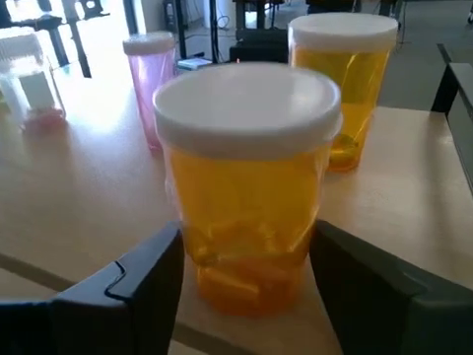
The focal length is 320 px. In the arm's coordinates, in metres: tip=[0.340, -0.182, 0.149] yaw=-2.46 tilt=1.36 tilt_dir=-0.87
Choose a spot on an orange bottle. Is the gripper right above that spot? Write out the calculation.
Orange bottle: pixel (249, 198)
Spot straight below the gripper: (252, 232)
Gap right in the image ≈ -0.001 m
Gap up in the image ≈ -0.021 m, after correcting for the viewing angle (in raw pixels, the point is above the landing spot)
Image right, in the arm's axes = (cos(yaw), sin(yaw)) = (cos(-2.46), sin(-2.46)) = (-0.777, -0.630)
Image up, in the arm's axes = (-sin(yaw), cos(yaw)) = (0.630, -0.777)
Move = gap right × image right + gap up × image up = -0.001 × (-0.777, -0.630) + (-0.021) × (0.630, -0.777) = (-0.012, 0.017) m
New position = tip + move = (0.340, -0.182) + (-0.012, 0.017) = (0.328, -0.165) m
Length of the move = √((-0.012)² + 0.017²) = 0.021 m
Lined up (within 0.02 m)? 0.021 ≥ 0.02, so no
